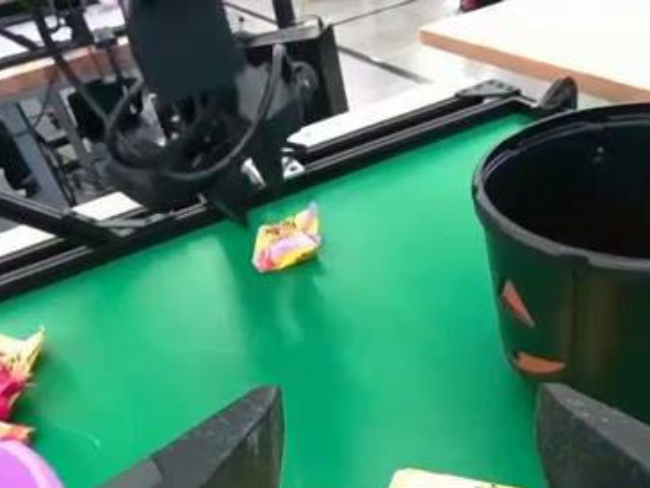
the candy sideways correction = 7 cm to the left
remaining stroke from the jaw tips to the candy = 44 cm
